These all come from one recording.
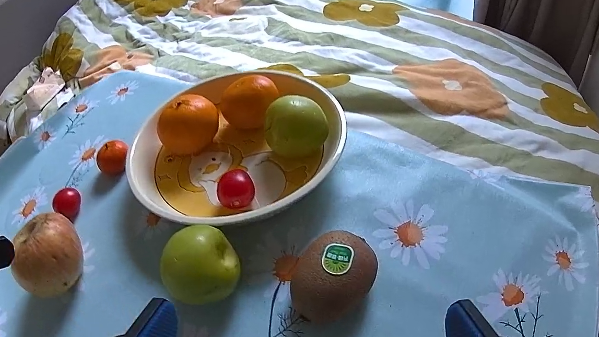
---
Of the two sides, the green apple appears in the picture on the left.
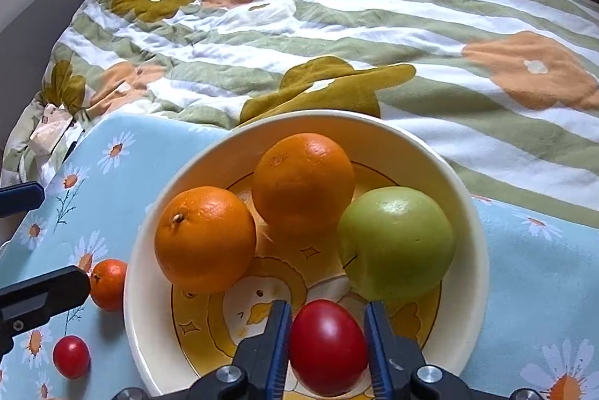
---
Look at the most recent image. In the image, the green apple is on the right.
